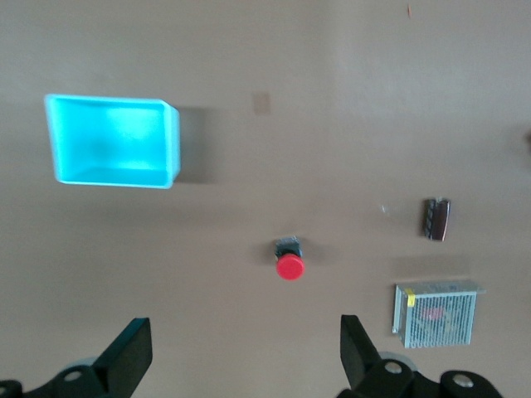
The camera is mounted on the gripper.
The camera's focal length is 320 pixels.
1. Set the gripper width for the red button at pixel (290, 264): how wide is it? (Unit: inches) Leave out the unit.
1.5
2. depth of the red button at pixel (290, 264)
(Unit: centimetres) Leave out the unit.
44.0
